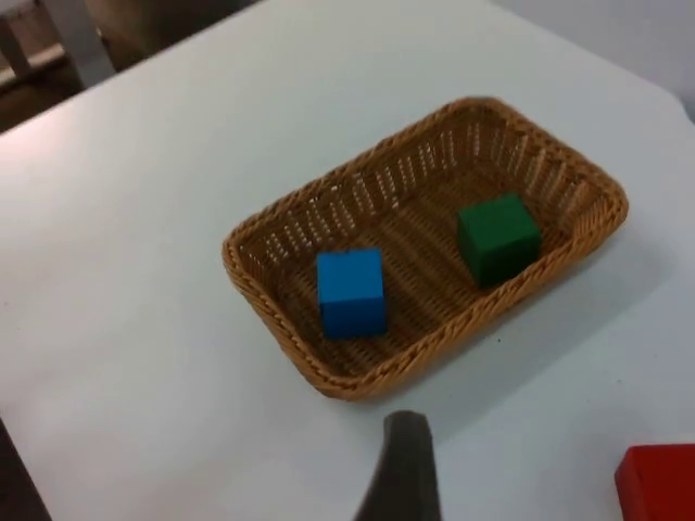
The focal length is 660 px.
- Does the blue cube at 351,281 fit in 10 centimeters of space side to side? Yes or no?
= Yes.
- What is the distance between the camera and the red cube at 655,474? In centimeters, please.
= 40.7
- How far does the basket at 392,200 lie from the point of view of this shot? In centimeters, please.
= 61.1
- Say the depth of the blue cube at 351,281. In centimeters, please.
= 50.7
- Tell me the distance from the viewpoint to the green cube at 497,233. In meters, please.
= 0.522
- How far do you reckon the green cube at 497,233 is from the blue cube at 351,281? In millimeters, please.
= 122
